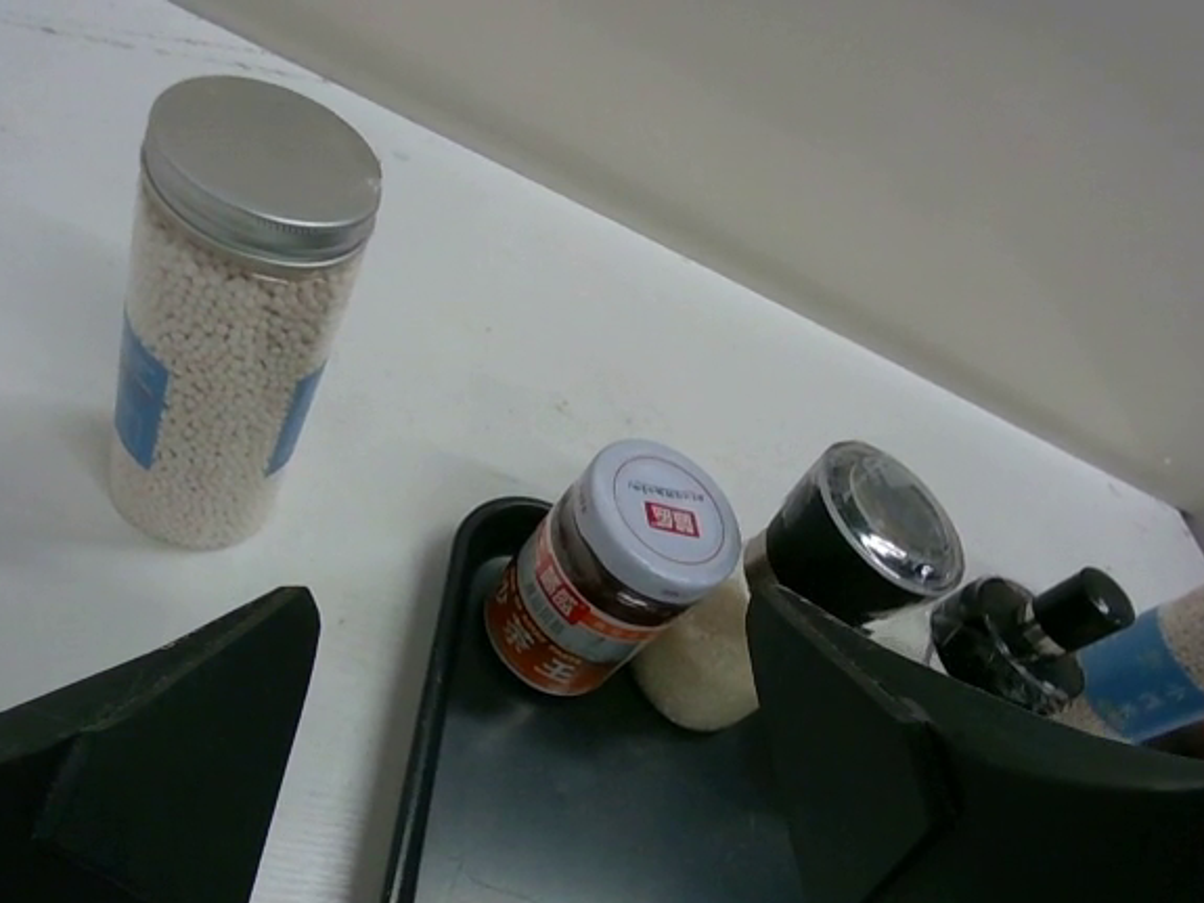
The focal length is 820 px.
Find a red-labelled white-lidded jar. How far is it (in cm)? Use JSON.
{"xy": [602, 577], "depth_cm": 27.0}
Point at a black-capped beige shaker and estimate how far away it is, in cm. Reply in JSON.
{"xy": [853, 535], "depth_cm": 26.1}
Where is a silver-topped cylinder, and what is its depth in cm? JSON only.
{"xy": [235, 317], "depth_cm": 21.3}
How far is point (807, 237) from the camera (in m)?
0.614
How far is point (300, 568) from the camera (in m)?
0.312
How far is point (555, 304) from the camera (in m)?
0.487
